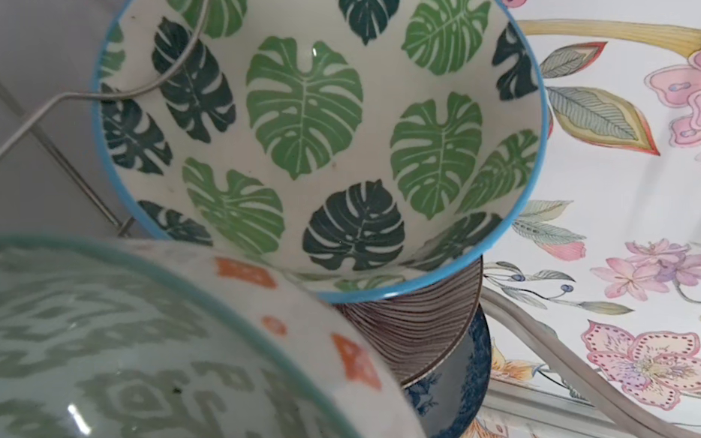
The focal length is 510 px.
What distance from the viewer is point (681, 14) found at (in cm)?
24.1

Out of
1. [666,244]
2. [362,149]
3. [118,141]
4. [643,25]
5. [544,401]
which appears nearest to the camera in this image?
[118,141]

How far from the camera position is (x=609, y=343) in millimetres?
496

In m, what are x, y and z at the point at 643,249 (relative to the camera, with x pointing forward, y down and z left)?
(0.377, 0.023, -0.241)

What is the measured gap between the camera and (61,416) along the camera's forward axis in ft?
0.406

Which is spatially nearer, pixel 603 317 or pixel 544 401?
pixel 603 317

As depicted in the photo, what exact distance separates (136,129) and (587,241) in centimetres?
36.0

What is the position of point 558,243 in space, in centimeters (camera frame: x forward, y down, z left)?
(41.6, 2.0, -18.4)

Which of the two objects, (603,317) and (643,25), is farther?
(603,317)

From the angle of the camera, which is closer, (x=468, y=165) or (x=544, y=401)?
(x=468, y=165)

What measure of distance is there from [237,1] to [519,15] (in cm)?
17.5

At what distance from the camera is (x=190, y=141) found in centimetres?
16.9

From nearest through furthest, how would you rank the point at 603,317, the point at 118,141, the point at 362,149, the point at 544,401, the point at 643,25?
the point at 118,141
the point at 362,149
the point at 643,25
the point at 603,317
the point at 544,401

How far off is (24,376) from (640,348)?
0.527m

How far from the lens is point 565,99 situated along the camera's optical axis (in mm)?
308

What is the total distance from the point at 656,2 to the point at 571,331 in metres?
0.353

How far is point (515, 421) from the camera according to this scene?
63.8cm

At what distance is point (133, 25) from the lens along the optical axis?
0.155 m

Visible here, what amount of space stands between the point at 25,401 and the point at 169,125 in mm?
79

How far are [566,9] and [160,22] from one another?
0.687 ft

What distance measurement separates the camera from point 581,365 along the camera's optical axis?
0.278 meters

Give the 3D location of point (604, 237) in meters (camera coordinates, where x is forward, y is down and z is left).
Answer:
(0.387, 0.014, -0.211)

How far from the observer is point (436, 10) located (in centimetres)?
16.8
